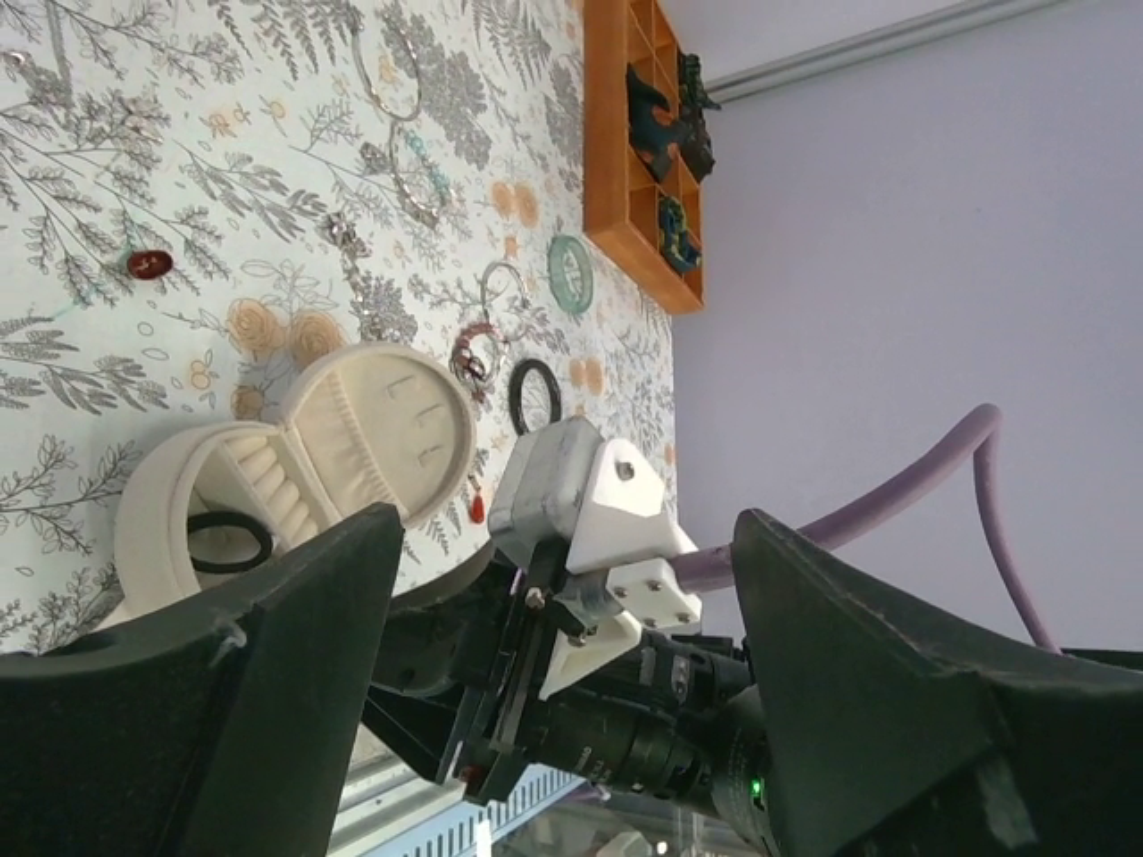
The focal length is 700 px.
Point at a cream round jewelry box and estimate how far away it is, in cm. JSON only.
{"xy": [375, 427], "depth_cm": 35.8}
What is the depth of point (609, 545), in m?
0.174
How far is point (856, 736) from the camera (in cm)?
8.6
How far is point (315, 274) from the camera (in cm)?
38.7
